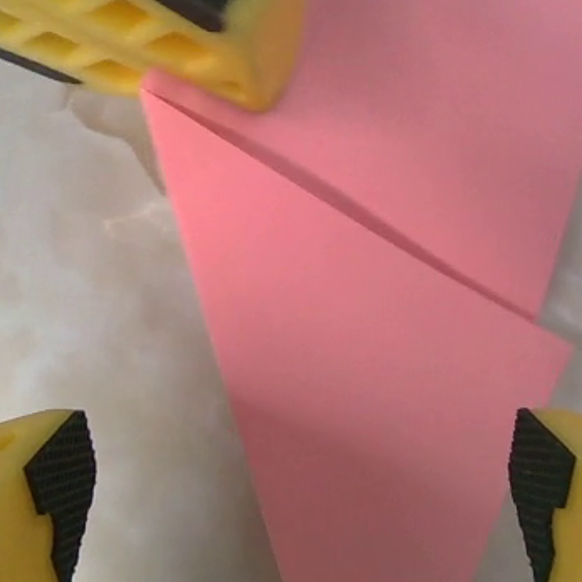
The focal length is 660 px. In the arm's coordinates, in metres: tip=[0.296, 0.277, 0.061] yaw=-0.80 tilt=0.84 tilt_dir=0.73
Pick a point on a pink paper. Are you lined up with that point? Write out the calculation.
Pink paper: pixel (436, 114)
Going straight down, the gripper lands at: (293, 450)
Offset right in the image ≈ 0.036 m
Offset up in the image ≈ 0.078 m
Image right, in the arm's axes = (cos(yaw), sin(yaw)) = (cos(-0.80), sin(-0.80)) = (0.697, -0.717)
Image up, in the arm's axes = (-sin(yaw), cos(yaw)) = (0.717, 0.697)
Move = offset right * image right + offset up * image up = 0.036 * (0.697, -0.717) + 0.078 * (0.717, 0.697) = (0.081, 0.029) m
New position = tip + move = (0.296, 0.277) + (0.081, 0.029) = (0.377, 0.306) m
Length of the move = sqrt(0.081^2 + 0.029^2) = 0.086 m
Lined up (within 0.02 m)? 0.086 >= 0.02, so no
